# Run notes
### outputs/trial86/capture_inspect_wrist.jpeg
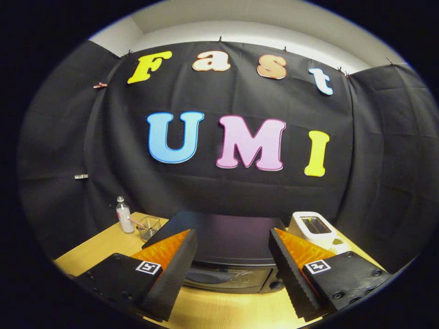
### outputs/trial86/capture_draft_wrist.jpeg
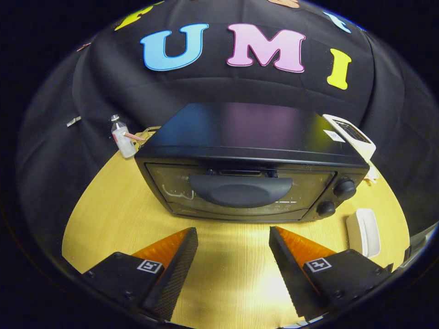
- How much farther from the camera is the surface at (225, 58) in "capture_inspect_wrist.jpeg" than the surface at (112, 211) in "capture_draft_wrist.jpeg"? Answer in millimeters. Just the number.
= 415
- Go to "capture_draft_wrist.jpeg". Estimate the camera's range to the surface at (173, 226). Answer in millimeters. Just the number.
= 265
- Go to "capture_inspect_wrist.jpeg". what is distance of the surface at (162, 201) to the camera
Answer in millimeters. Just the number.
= 770
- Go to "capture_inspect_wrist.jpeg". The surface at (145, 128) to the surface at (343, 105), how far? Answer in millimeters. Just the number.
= 1323
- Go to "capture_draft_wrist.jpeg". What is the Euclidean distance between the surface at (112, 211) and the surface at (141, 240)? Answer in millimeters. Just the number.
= 138
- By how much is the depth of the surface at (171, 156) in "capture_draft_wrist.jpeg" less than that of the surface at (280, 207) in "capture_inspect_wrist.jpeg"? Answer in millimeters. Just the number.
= 592
